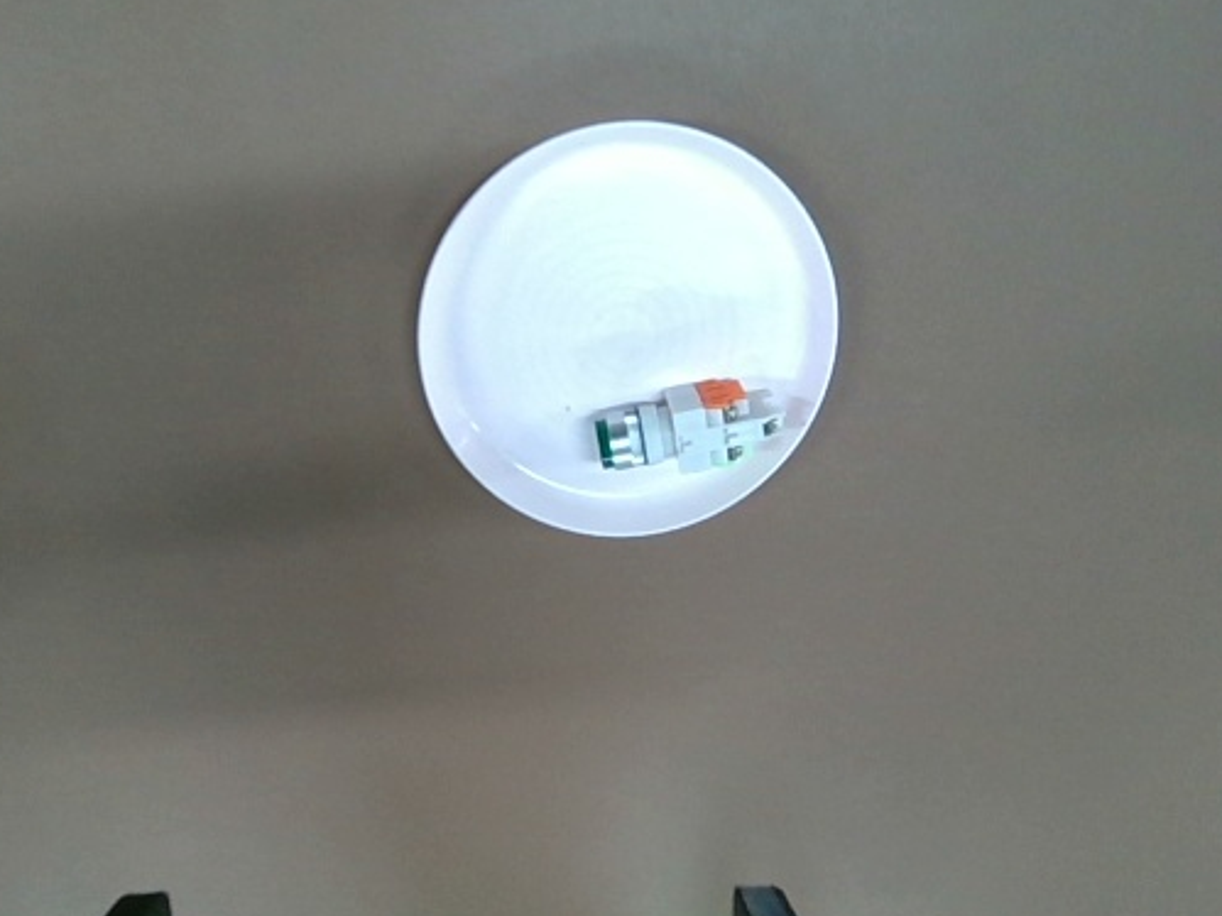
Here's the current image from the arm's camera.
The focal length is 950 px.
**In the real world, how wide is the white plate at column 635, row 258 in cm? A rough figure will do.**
~19 cm.

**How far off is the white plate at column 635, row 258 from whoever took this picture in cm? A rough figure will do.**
~41 cm.

